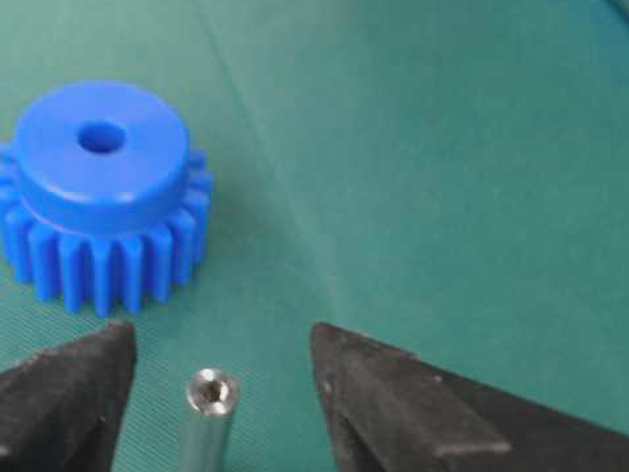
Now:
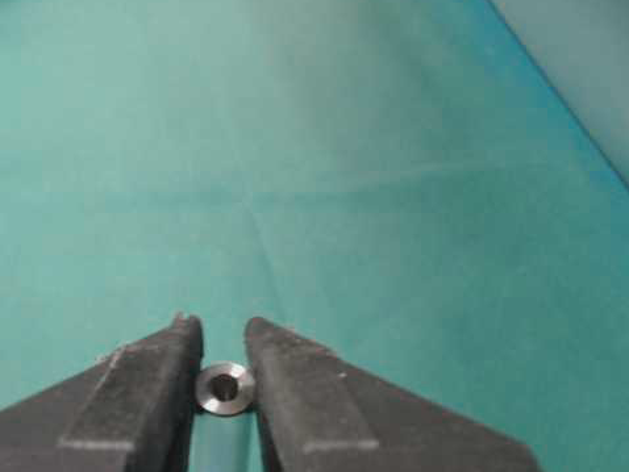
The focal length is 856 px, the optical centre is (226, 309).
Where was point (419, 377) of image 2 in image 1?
[323, 44]
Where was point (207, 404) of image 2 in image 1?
moved
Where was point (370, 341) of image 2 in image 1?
[276, 15]
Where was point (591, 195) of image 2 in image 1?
out of view
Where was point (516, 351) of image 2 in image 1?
[418, 26]
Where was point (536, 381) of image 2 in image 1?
[436, 49]
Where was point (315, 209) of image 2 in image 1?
out of view
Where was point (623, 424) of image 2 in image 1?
[517, 82]
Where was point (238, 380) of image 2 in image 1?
moved
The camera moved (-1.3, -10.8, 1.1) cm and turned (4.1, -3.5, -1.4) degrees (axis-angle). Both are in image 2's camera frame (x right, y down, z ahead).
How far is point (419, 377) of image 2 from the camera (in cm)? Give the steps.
Match in image 1: (323, 44)
Lens distortion: small
Corrected for the turn = (323, 44) rotated by (-4.1, 3.5, 1.4) degrees = (380, 111)
Shift in y = 111 - 377 = -266 px
Pixels from centre = 111 - 309 = -198 px
Depth = (focal length · move down - pixels from centre · move ahead) / shift = (856 · (-10.8) - (-198) · 1.1) / (-266) = (-9244.8 - (-217.8)) / (-266) = -9027 / (-266) = 33.9 cm
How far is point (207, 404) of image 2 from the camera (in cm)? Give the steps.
Match in image 1: it moved, so can't triangulate
Depth ≈ 14.8 cm
